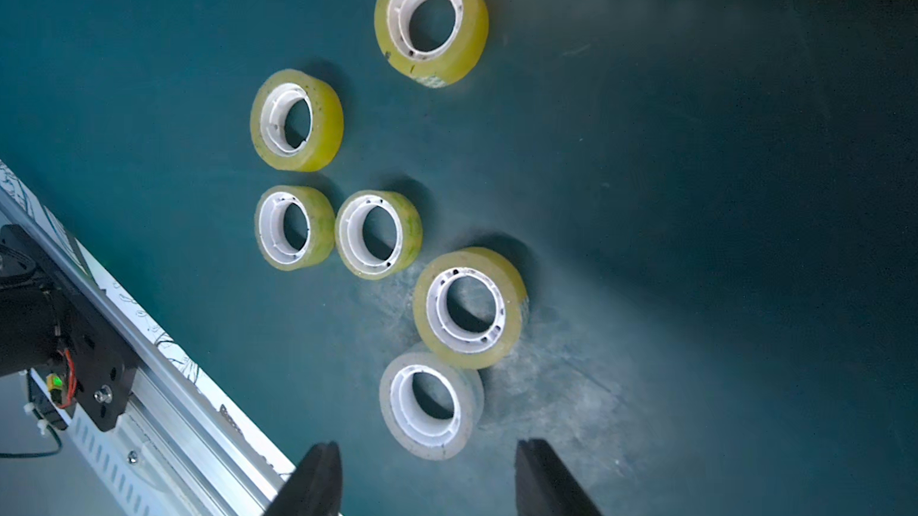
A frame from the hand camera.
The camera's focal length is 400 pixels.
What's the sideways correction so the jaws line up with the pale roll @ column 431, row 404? right: 0.007m
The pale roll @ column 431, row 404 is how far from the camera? approximately 0.201m
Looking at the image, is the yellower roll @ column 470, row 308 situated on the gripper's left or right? right
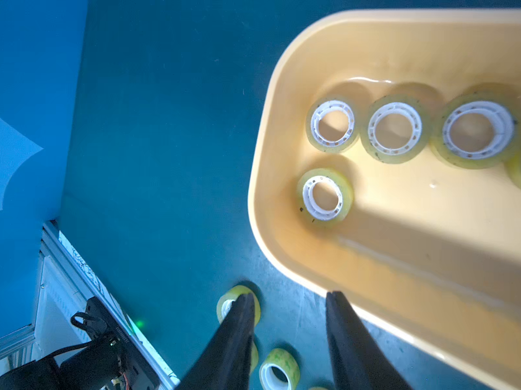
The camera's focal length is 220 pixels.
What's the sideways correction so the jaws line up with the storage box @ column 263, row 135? left: 0.014m
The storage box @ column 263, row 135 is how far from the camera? approximately 0.147m
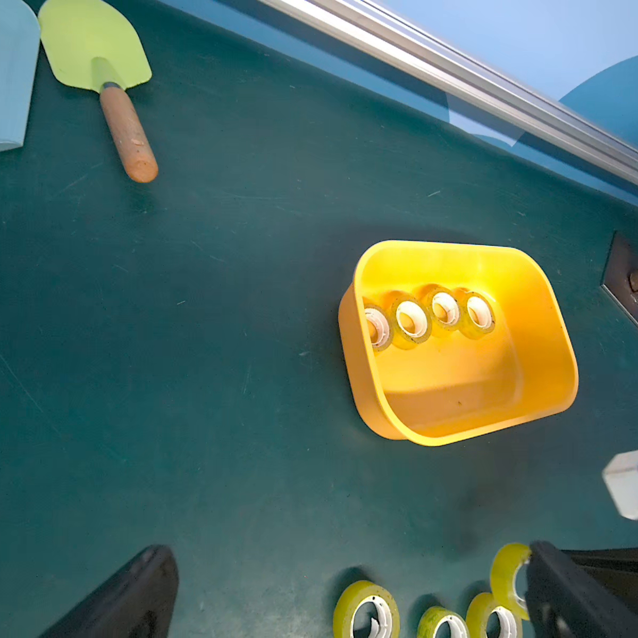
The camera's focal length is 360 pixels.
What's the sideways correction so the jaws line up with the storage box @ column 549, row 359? right: 0.210m
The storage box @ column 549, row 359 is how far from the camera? approximately 0.380m
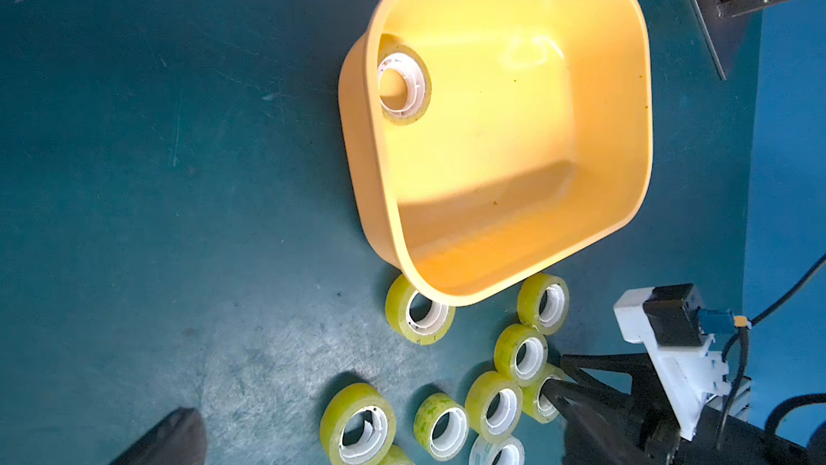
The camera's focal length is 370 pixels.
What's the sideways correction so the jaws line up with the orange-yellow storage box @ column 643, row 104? right: 0.197m
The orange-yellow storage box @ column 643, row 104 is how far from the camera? approximately 0.278m
